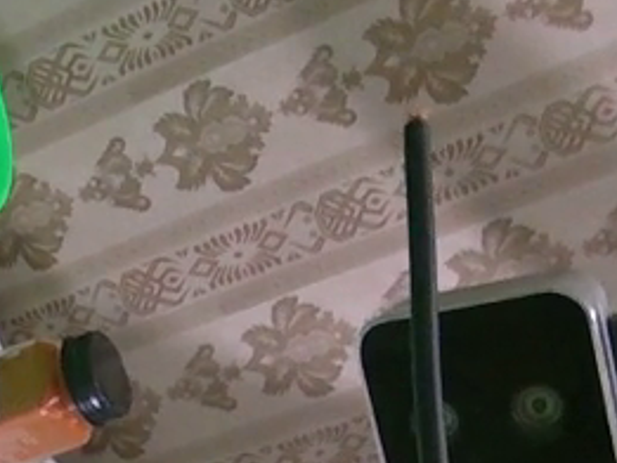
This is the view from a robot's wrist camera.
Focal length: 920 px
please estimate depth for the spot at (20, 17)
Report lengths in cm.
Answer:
~56.2 cm
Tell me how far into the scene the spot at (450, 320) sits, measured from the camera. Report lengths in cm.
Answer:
~16.4 cm
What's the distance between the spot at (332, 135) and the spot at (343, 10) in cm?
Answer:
~7.0 cm
